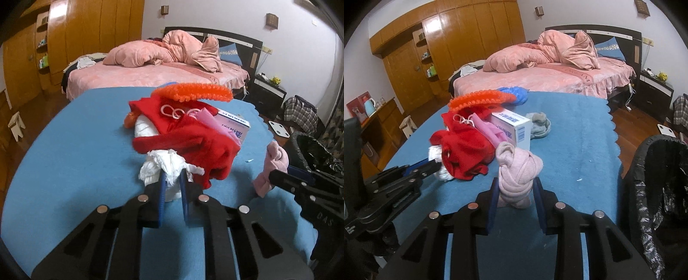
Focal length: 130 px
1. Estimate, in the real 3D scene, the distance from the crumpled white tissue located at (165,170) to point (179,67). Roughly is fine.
100cm
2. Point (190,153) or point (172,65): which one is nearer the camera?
point (190,153)
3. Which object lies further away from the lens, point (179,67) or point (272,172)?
point (179,67)
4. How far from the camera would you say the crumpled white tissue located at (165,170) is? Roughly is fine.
11cm
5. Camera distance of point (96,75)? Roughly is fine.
65cm
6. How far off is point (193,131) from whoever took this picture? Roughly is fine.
12cm
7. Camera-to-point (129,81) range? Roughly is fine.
56cm
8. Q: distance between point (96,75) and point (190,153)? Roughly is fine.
84cm
